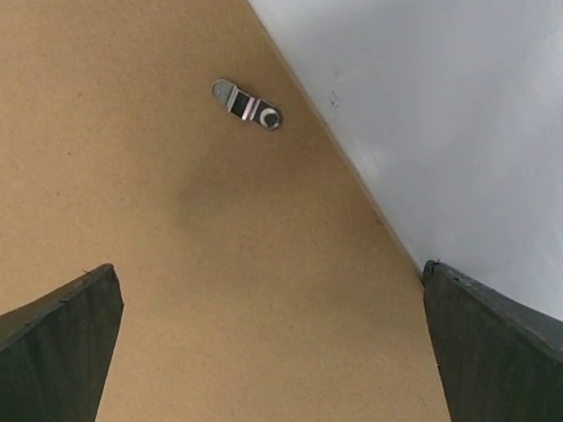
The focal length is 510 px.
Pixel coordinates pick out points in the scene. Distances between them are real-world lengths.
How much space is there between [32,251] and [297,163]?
0.432 feet

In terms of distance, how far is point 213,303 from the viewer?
18.6 centimetres

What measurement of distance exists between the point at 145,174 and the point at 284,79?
2.45 inches

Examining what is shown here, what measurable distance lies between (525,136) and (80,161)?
0.474 ft

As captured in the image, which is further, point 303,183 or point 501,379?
point 303,183

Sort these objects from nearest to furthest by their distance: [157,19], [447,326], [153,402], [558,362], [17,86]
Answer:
[558,362], [447,326], [157,19], [17,86], [153,402]

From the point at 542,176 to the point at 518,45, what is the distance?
32 mm

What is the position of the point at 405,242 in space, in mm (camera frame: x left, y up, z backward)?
(-36, -9, -147)

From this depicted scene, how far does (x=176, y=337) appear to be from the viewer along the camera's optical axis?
20.1 cm

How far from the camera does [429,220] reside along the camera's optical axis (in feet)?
0.466

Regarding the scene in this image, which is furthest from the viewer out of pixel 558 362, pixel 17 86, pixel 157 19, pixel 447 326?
pixel 17 86

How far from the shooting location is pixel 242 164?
0.520 feet

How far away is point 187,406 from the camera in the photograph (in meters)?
0.215

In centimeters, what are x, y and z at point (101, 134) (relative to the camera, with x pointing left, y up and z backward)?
(6.2, 2.6, -17.6)

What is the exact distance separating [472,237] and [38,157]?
0.155 m

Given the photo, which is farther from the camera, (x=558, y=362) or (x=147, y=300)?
(x=147, y=300)

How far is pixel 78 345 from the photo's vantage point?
115mm

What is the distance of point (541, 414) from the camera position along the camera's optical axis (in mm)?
84

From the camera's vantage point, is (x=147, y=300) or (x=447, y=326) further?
(x=147, y=300)

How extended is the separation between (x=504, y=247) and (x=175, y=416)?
15.6 centimetres

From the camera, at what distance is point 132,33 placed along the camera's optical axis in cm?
15.5

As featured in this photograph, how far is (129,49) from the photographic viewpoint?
0.517 feet

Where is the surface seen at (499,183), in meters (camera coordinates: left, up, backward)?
(-0.056, 0.007, -0.131)
